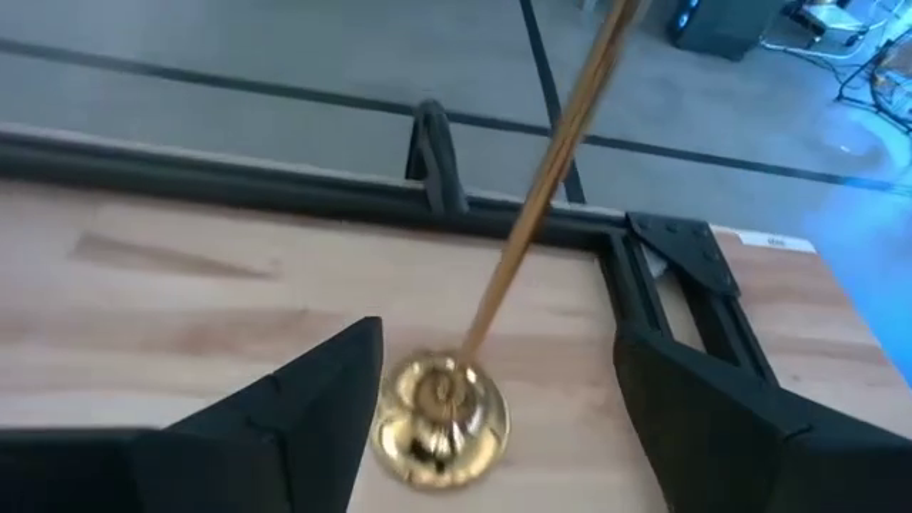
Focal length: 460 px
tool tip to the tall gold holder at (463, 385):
125 millimetres.
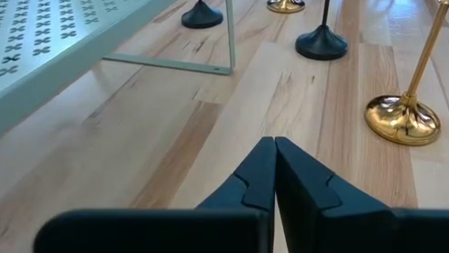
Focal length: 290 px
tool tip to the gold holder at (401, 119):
209 millimetres.
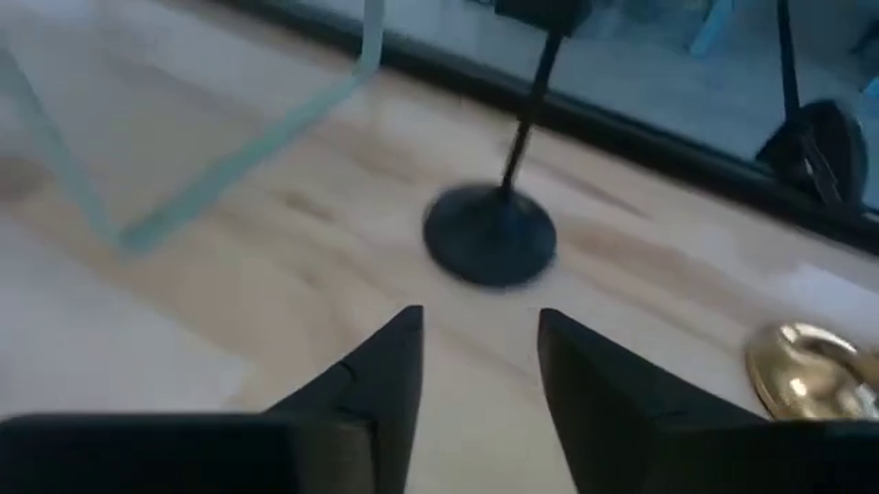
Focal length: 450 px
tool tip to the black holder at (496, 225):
115 millimetres.
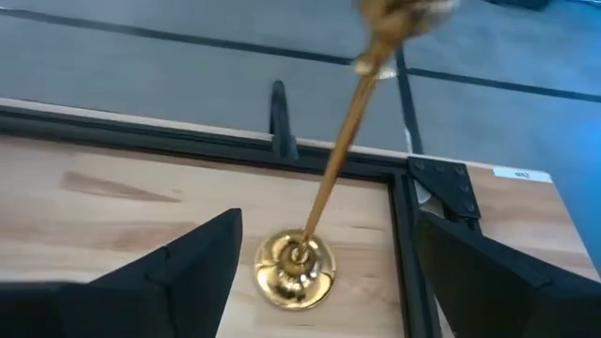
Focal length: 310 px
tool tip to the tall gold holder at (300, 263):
148 millimetres.
